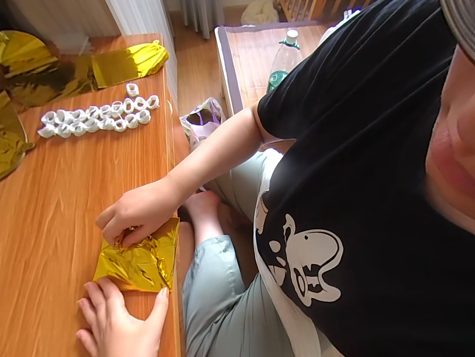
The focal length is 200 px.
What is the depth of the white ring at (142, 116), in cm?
44.5
